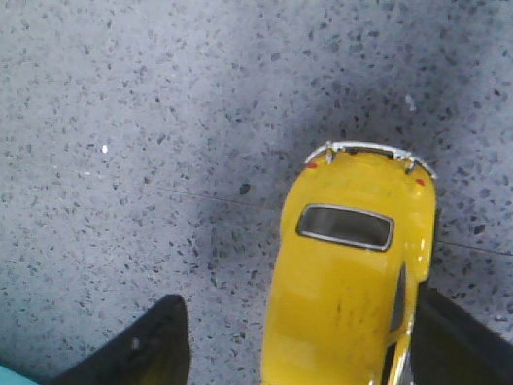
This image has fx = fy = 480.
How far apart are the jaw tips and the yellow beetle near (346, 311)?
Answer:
16 mm
